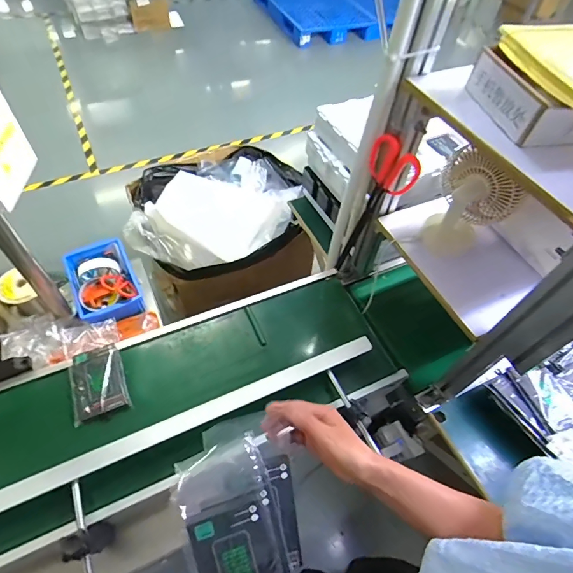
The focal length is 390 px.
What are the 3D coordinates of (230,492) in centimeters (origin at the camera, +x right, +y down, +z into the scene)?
(-6.1, 22.4, 42.2)

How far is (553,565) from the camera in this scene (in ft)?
0.958

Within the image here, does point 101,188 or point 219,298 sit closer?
point 219,298

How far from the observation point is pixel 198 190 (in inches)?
51.38

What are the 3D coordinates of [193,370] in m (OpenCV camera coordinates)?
(-0.177, 0.159, 0.735)

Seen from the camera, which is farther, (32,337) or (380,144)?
(32,337)

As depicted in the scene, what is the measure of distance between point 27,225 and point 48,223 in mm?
100

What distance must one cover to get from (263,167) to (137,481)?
109.5cm

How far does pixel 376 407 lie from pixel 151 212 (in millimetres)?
877

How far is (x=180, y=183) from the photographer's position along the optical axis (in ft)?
4.199

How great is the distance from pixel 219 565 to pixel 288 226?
102.2 centimetres

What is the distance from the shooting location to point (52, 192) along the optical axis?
210.2cm

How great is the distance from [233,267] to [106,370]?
1.695 feet

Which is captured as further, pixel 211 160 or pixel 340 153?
pixel 211 160

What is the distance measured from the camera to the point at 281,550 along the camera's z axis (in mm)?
438

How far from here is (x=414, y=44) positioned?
56.3 centimetres

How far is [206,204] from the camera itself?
131.7 centimetres

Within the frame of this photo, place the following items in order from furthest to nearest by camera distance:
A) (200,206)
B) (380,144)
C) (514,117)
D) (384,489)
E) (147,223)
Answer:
(200,206) → (147,223) → (380,144) → (514,117) → (384,489)

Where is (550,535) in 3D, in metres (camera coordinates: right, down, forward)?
(0.230, 0.216, 0.338)

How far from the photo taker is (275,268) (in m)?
1.196

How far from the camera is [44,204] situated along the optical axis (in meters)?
2.113

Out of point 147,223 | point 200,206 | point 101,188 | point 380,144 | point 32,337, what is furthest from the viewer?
point 101,188
